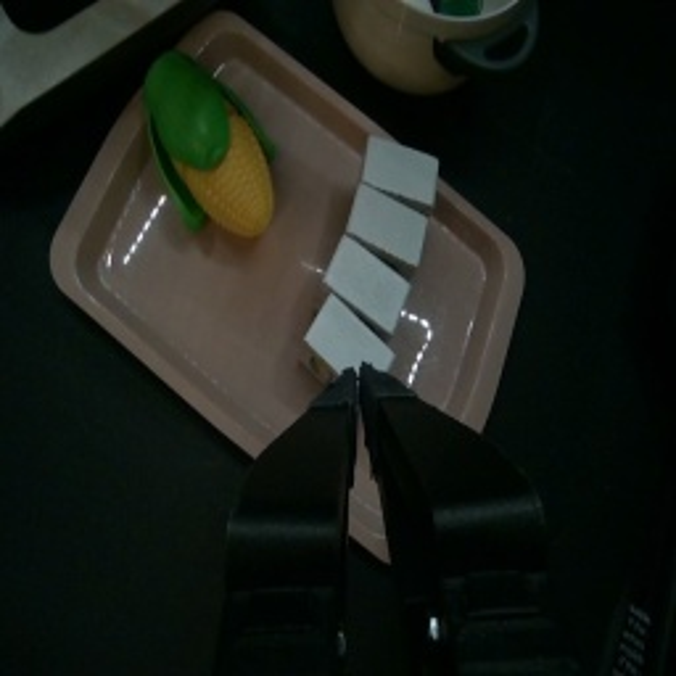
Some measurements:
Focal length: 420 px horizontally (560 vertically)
Give me the depth of the spot at pixel (x=188, y=27). Answer in inches.
Answer: Roughly 9.2 inches
i need the depth for the spot at pixel (x=315, y=595)
Answer in inches.
Answer: Roughly 2.8 inches
From where this photo was taken, how far away is the pink tray near (x=149, y=291) in inches?
Answer: Roughly 8.8 inches
Could you work out the distance between the spot at pixel (x=151, y=371) and the pink tray near (x=149, y=291) in inches?
Answer: Roughly 1.3 inches
Please tell me the depth of the corn cob near (x=217, y=159) as seen from the camera. Answer in inches.
Answer: Roughly 7.8 inches
quick q: the spot at pixel (x=151, y=371) under 10 inches from the cam? True or false?
Answer: True
Give the 3D distance separating the spot at pixel (x=315, y=595) and the corn cob near (x=217, y=159). Answer in inches.
Answer: Roughly 6.7 inches
does the spot at pixel (x=225, y=394) exceed 4.9 inches in distance from the camera
True or false?
Answer: True
